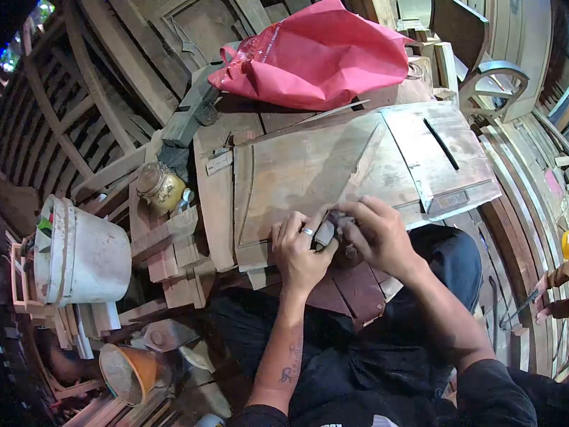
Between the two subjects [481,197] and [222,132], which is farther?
[222,132]

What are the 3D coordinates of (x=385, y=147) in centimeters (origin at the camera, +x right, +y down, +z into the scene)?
(19.8, -13.2, 38.9)

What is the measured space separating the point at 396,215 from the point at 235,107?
0.491 meters

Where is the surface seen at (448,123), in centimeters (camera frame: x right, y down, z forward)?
(37.4, -21.3, 36.8)

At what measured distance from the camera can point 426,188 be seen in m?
0.345

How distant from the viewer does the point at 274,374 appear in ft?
1.053

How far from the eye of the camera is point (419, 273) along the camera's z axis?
26.7 centimetres

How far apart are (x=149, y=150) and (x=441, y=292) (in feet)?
3.245

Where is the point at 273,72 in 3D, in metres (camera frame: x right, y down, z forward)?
(-0.025, -0.279, 0.371)

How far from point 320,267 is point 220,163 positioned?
327 millimetres

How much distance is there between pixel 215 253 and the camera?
17.21 inches

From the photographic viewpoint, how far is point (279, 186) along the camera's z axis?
1.366 ft

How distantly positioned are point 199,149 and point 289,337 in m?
0.485

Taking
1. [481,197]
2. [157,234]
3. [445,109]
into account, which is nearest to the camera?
[481,197]

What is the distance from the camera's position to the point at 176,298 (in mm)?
585

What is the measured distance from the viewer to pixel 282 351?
1.072ft

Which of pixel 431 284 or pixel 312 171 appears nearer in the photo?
pixel 431 284

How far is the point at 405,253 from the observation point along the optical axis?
26.7 cm

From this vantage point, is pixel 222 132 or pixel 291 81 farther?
pixel 222 132

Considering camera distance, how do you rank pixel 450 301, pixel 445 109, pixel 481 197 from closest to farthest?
1. pixel 450 301
2. pixel 481 197
3. pixel 445 109

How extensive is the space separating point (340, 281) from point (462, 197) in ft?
2.451

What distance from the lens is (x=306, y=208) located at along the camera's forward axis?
0.385 metres

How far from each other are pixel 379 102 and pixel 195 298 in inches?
29.05
